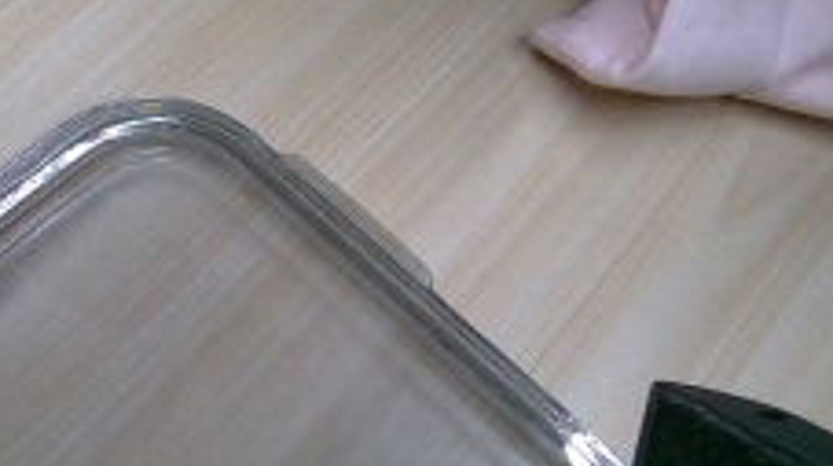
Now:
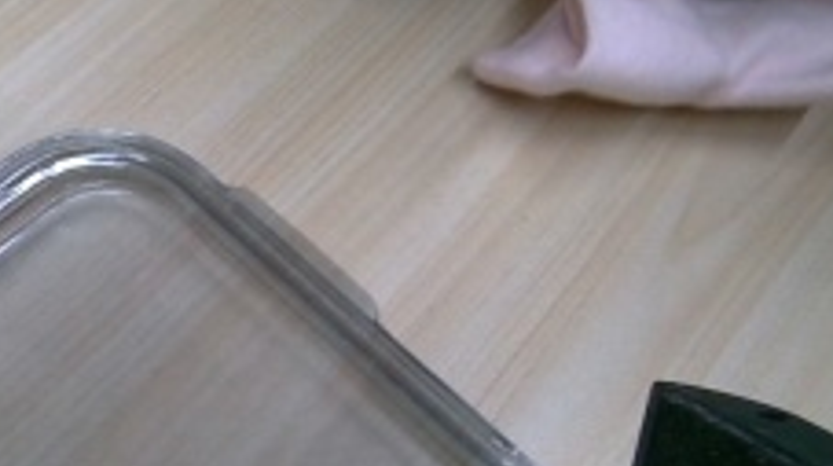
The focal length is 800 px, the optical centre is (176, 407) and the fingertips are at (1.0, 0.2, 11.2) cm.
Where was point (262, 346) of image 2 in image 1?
[316, 312]
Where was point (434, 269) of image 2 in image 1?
[486, 237]
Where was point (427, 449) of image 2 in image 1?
[482, 415]
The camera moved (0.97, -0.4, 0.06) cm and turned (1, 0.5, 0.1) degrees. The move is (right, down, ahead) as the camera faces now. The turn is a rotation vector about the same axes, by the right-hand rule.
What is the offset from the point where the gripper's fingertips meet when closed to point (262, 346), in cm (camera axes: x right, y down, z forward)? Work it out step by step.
Match in image 1: (316, 312)
Lens distortion: small
With the camera's turn undone = (316, 312) rotated by (-1, -0.5, -0.1) degrees = (308, 326)
Disparity in x = 308 − 262 = 46 px
Pixels from centre = 308 − 176 = 132 px
Depth = (focal length × move right − pixels from centre × move ahead) ÷ disparity = (800 × 0.97 − 132 × 0.06) ÷ 46 = (776 − 7.92) ÷ 46 = 768.08 ÷ 46 = 16.7 cm
Right of the camera = (x − centre x) × depth ÷ focal length = (262 − 176) × 16.7 ÷ 800 = 1.8 cm
Down from the camera = (y − centre y) × depth ÷ focal length = (346 − 407) × 16.7 ÷ 800 = -1.3 cm
Offset = (right, down, depth) − fingertips = (1.8, -1.3, 16.7) − (1.0, 0.2, 11.2) = (0.8, -1.5, 5.5) cm
Would closing now pinch that exact spot? no
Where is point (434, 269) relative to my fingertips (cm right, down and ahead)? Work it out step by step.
Match in image 1: (486, 237)
Lens distortion: small
With the camera's turn undone = (486, 237) rotated by (-1, -0.5, -0.1) degrees = (477, 252)
Disparity in x = 477 − 434 = 43 px
Pixels from centre = 477 − 176 = 301 px
Depth = (focal length × move right − pixels from centre × move ahead) ÷ disparity = (800 × 0.97 − 301 × 0.06) ÷ 43 = (776 − 18.06) ÷ 43 = 757.94 ÷ 43 = 17.6 cm
Right of the camera = (x − centre x) × depth ÷ focal length = (434 − 176) × 17.6 ÷ 800 = 5.7 cm
Down from the camera = (y − centre y) × depth ÷ focal length = (269 − 407) × 17.6 ÷ 800 = -3.0 cm
Offset = (right, down, depth) − fingertips = (5.7, -3.0, 17.6) − (1.0, 0.2, 11.2) = (4.7, -3.2, 6.4) cm
Would closing now pinch that exact spot? no
